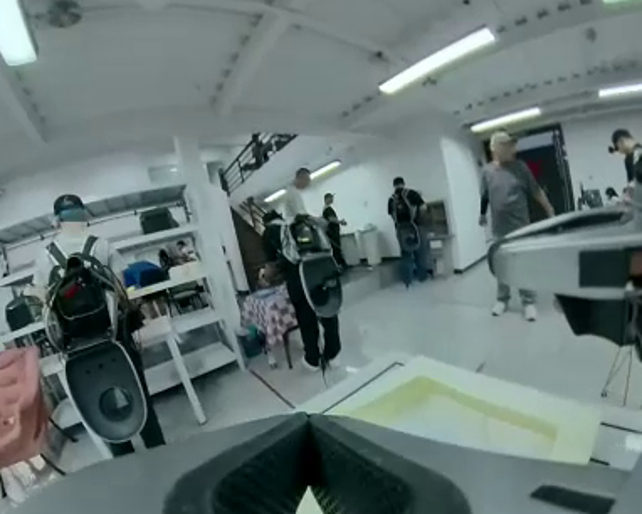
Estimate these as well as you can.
Q1. Which is the far one, the spot at pixel <279, 316> or the spot at pixel <338, 96>?
A1. the spot at pixel <338, 96>

Q2. In terms of depth, which comes first from the camera: the spot at pixel <217, 266> or the spot at pixel <424, 150>?
A2. the spot at pixel <217, 266>

Q3. What's the distance to the spot at pixel <173, 131> from the camera position, in centimeters? No need to be exact.
A3. about 241 cm

Q4. the camera and the spot at pixel <276, 350> more than 400 cm apart? Answer yes or no.
A4. no

